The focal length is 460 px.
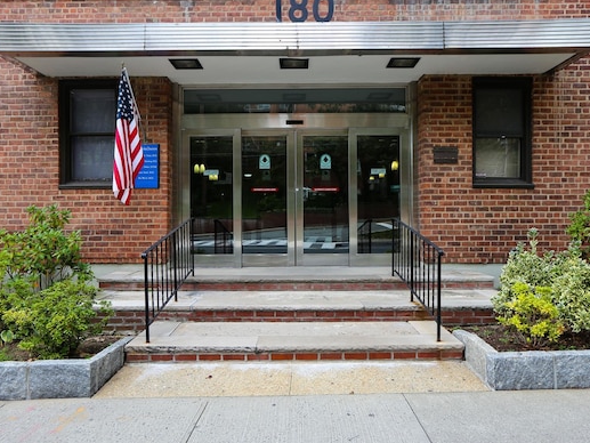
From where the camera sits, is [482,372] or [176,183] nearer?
[482,372]

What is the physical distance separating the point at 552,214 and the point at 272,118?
4.85m

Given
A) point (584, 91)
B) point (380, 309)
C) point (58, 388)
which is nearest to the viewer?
point (58, 388)

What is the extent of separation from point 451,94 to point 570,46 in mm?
1780

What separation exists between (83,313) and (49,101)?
14.7ft

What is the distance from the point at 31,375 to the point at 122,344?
3.03ft

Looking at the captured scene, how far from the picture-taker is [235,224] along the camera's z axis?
8122mm

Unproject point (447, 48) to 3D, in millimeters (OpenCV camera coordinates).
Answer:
(2035, -2299, 6155)

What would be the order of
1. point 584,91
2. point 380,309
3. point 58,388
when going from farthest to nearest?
1. point 584,91
2. point 380,309
3. point 58,388

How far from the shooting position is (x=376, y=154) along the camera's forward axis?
8084mm

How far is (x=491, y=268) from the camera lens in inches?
290

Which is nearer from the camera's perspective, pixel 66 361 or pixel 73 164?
pixel 66 361

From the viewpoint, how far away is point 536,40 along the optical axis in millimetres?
6092

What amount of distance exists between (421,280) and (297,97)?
378 cm

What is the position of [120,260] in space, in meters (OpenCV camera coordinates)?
(-2.83, 0.64, 7.54)

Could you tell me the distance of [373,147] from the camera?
26.5ft

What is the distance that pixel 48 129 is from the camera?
747 centimetres

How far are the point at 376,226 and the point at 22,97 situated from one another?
617 centimetres

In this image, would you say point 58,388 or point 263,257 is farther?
point 263,257

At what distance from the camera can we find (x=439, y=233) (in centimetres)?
744

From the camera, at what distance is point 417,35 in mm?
6121

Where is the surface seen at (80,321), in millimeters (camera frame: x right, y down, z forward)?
(-2059, 959, 4469)

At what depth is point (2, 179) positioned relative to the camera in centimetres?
747
